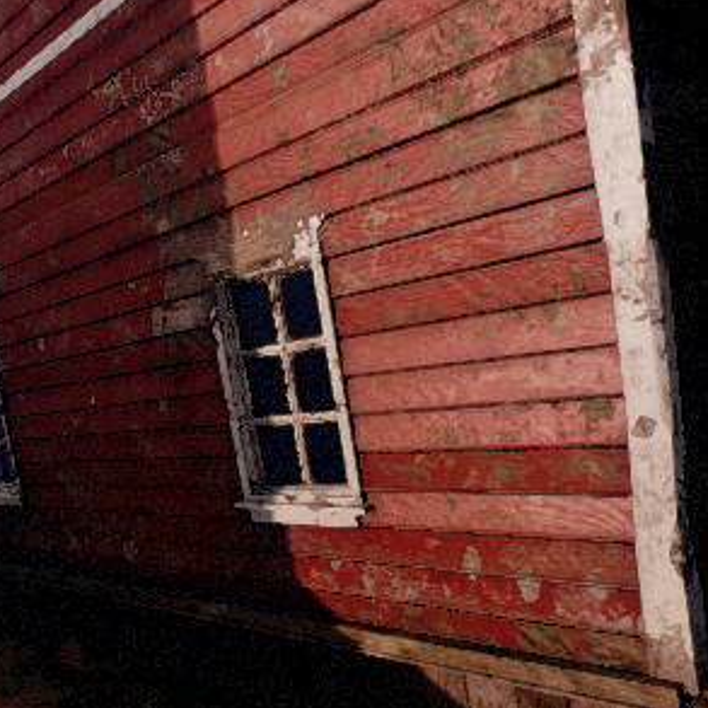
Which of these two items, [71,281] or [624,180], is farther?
[71,281]

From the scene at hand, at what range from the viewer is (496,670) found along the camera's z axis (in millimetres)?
3856

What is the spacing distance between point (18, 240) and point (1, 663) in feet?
13.9

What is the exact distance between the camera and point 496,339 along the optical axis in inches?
148

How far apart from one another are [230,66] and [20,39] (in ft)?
7.38

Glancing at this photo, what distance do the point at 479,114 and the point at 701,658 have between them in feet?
8.26

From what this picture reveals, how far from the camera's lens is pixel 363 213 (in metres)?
4.12

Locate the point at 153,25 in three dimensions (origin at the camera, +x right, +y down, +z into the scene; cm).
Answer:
(-125, -196, 484)

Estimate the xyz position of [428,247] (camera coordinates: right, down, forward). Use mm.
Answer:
(324, -480, 3917)

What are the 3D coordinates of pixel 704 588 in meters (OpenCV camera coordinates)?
(1.51, 1.06, 3.63)

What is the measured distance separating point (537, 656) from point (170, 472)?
9.12ft

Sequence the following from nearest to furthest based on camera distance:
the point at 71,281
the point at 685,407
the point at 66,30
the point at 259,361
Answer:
the point at 685,407 → the point at 66,30 → the point at 71,281 → the point at 259,361

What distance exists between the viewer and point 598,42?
3.35m

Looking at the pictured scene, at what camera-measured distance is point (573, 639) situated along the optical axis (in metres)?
3.72

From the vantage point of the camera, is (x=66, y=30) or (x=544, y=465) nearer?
(x=544, y=465)

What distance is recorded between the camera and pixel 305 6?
164 inches

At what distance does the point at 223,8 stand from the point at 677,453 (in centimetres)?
327

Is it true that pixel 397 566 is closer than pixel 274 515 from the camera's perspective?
Yes

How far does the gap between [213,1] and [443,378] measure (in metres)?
2.46

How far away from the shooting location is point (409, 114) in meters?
3.89

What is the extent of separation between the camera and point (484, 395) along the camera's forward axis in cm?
383

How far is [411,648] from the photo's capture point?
13.6 feet

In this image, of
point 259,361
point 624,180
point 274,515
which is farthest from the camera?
point 259,361
